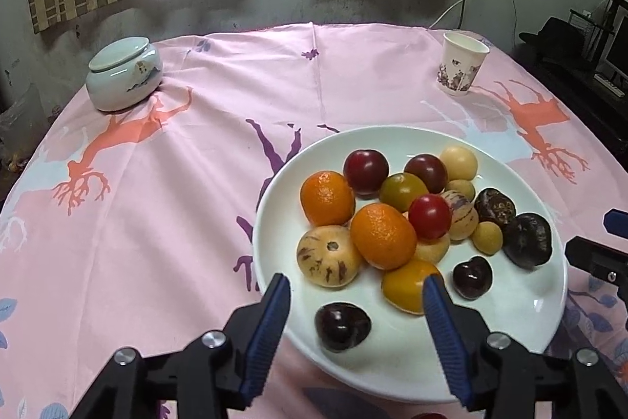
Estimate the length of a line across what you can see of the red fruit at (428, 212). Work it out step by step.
True size ≈ 3.2 cm
Edges: (419, 196), (442, 236)
Size in the image = sqrt((442 - 419)^2 + (236 - 196)^2) = 46 px
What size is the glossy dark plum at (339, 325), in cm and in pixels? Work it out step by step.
True size ≈ 3.2 cm
Edges: (318, 334), (367, 314)
Size in the image = sqrt((367 - 318)^2 + (334 - 314)^2) = 53 px
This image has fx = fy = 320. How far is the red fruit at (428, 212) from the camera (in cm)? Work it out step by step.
Depth = focal length * true size / size in the image = 320 * 3.2 / 46 = 22.3 cm
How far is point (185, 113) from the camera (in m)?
0.36
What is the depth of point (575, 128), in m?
0.41
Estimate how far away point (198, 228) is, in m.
0.25
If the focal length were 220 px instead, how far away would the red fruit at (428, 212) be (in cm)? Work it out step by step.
Depth = focal length * true size / size in the image = 220 * 3.2 / 46 = 15.3 cm
